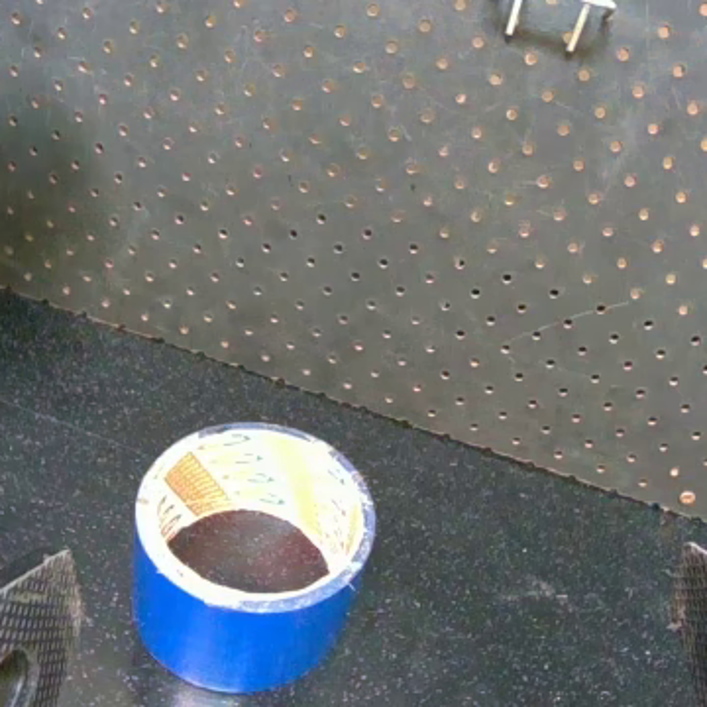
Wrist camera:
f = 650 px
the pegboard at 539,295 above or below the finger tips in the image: above
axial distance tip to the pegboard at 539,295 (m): 0.24
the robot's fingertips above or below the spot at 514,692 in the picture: above
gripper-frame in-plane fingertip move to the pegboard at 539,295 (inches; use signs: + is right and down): 3, 2
